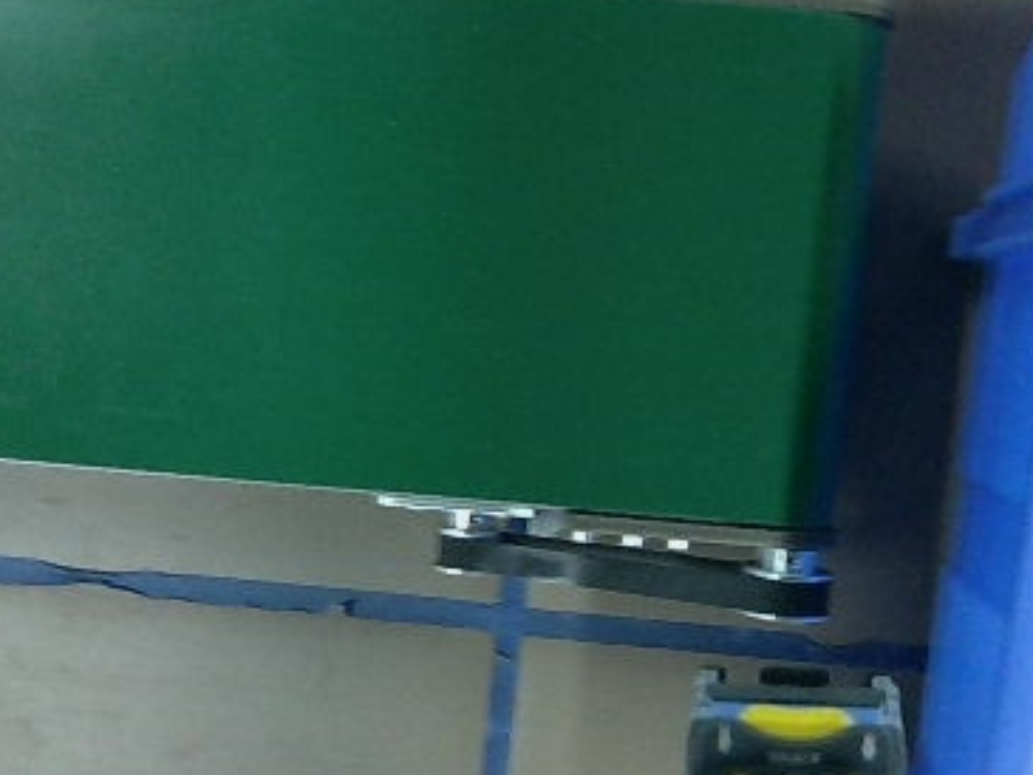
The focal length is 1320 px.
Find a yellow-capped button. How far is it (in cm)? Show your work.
Pixel: (785, 722)
Opposite edges: (745, 724), (850, 724)
Size in the image = 850 − 745 = 105 px
Actual size ≈ 1.4 cm
Distance from the camera = focal length × actual size ÷ size in the image = 1320 × 1.4 ÷ 105 = 17.6 cm
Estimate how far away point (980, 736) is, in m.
0.370
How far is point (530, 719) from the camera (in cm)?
46.4
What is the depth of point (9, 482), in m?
0.456
